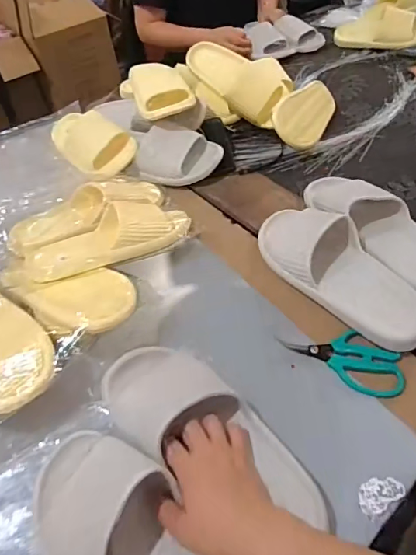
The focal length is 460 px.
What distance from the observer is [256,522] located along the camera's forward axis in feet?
1.480

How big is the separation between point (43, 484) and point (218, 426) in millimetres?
181

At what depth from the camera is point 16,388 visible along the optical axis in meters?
0.551

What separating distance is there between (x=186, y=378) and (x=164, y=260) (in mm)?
193

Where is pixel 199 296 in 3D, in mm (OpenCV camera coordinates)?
(-9, 18, 668)

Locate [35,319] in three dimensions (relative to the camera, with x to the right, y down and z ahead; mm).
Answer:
(-210, 42, 609)

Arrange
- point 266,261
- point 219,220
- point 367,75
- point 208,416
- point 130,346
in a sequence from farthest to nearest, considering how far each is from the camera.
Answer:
1. point 367,75
2. point 219,220
3. point 266,261
4. point 130,346
5. point 208,416

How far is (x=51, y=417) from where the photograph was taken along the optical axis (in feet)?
1.918

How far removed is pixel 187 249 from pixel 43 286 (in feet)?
0.683

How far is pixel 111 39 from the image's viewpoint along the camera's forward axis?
2510mm

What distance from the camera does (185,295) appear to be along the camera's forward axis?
2.200 ft

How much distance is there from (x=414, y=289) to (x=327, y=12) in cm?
120.0

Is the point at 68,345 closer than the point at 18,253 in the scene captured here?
Yes

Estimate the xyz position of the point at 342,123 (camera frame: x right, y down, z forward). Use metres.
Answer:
(0.291, -0.334, 0.920)

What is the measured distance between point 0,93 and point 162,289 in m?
1.253

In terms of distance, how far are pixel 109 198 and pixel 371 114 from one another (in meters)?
0.589

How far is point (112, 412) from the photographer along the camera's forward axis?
569mm

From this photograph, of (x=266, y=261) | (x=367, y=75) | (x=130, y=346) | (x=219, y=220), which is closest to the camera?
(x=130, y=346)

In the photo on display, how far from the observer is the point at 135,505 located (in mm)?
494

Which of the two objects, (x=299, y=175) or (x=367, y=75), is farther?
(x=367, y=75)

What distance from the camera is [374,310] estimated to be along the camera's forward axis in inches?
23.21

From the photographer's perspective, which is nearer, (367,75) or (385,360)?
(385,360)

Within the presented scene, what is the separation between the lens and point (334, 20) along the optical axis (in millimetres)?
1309
